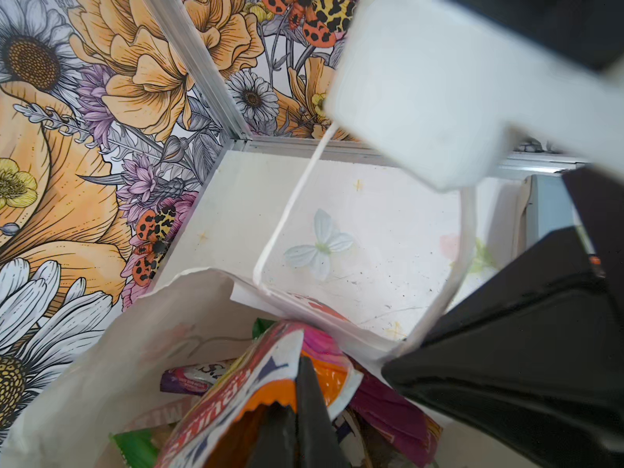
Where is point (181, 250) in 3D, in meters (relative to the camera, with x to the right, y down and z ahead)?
(-0.255, 0.029, 0.499)

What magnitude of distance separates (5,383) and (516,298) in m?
0.550

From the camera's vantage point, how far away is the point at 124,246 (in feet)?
1.450

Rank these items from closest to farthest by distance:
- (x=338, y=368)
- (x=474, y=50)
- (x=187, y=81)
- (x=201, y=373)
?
(x=474, y=50), (x=338, y=368), (x=201, y=373), (x=187, y=81)

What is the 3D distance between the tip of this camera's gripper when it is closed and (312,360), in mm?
8

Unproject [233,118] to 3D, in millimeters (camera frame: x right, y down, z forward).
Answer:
(-187, -254, 600)

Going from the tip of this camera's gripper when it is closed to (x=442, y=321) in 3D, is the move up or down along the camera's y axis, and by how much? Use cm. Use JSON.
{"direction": "up", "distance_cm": 1.9}

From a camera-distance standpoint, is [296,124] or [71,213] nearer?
[71,213]

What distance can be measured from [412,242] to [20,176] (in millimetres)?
526

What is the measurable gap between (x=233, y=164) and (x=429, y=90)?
573mm

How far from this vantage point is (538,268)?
0.078 metres

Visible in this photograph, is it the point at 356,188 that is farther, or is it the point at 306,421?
the point at 356,188

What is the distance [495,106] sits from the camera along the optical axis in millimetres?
37

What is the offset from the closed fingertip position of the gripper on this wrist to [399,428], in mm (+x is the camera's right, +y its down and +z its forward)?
(70, 85, 106)

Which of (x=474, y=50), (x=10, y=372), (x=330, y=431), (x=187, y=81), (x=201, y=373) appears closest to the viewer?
(x=474, y=50)

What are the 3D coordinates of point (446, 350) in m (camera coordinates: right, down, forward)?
(0.043, 0.035, 0.088)

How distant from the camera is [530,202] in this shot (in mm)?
346

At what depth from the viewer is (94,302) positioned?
0.414m

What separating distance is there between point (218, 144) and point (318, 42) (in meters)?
0.320

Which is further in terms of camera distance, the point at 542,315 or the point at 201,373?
the point at 201,373

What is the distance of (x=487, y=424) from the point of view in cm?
9.5

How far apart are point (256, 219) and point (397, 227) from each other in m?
0.248

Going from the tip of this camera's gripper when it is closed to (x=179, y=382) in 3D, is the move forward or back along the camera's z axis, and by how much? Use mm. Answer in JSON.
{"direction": "forward", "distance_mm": 129}

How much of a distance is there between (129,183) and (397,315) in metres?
0.468

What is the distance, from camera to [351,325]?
0.394 ft

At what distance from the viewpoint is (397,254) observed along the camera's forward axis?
40.0 centimetres

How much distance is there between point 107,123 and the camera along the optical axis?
0.381m
